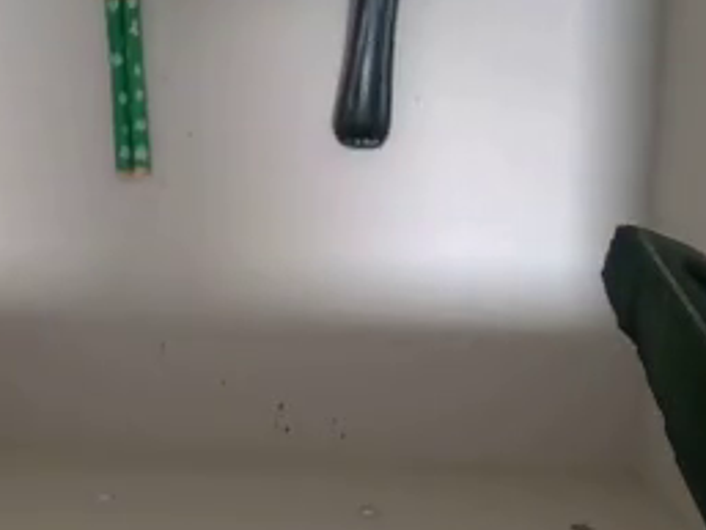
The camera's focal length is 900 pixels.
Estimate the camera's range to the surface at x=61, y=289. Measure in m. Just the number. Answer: 0.388
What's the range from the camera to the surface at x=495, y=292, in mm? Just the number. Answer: 398
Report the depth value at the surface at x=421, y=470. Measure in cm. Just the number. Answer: 40.1
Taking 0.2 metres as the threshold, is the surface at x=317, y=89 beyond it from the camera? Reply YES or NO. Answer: YES
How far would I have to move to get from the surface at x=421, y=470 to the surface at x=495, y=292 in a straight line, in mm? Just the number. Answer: 84
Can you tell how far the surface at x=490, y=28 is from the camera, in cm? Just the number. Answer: 38.5
